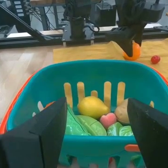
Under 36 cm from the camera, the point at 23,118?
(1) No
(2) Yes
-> (2)
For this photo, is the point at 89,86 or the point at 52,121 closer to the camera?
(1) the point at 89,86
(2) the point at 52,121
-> (2)
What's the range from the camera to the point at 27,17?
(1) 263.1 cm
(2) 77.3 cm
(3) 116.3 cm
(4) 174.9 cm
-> (4)
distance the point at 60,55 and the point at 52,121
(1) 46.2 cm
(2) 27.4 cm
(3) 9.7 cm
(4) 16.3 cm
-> (1)
